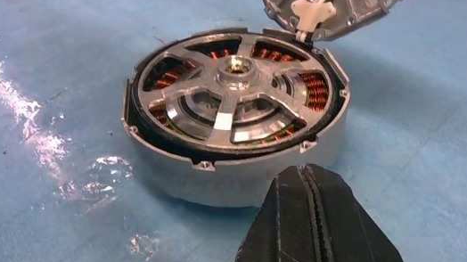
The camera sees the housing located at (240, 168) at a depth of 126 millimetres.
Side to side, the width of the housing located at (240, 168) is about 92 millimetres.
